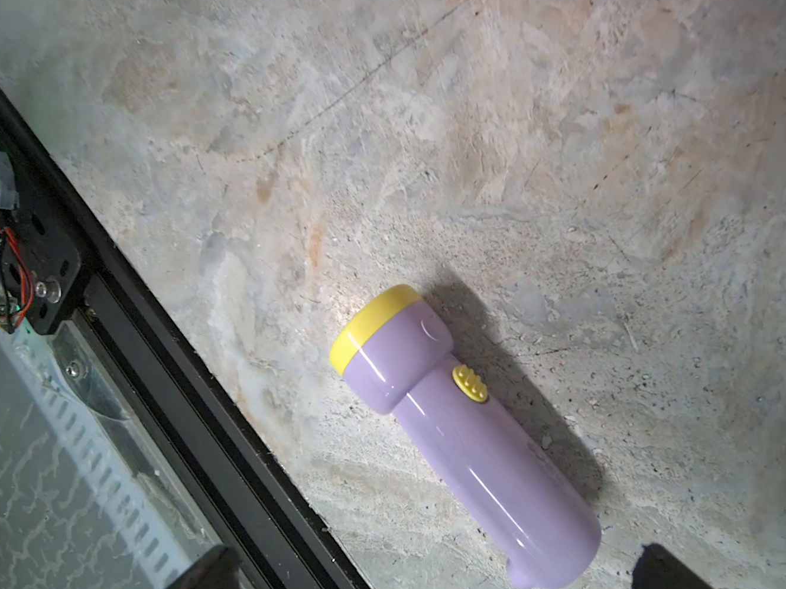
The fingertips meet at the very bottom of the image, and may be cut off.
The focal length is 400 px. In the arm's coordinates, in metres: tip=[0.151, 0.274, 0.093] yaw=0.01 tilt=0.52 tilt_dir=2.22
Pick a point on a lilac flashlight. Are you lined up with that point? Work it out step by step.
Lilac flashlight: at (469, 435)
Going straight down, the gripper lands at: (476, 484)
Offset right in the picture ~ -0.002 m
Offset up in the picture ~ 0.017 m
Picture right, in the arm's axes = (cos(yaw), sin(yaw)) = (cos(0.01), sin(0.01)) = (1.000, 0.010)
Picture up, in the arm's axes = (-sin(yaw), cos(yaw)) = (-0.010, 1.000)
Move = offset right * picture right + offset up * picture up = -0.002 * (1.000, 0.010) + 0.017 * (-0.010, 1.000) = (-0.002, 0.017) m
Target = tip + move = (0.151, 0.274) + (-0.002, 0.017) = (0.149, 0.291) m
Length of the move = sqrt((-0.002)**2 + 0.017**2) = 0.017 m
Lined up (within 0.02 m)? 0.017 < 0.02, so yes
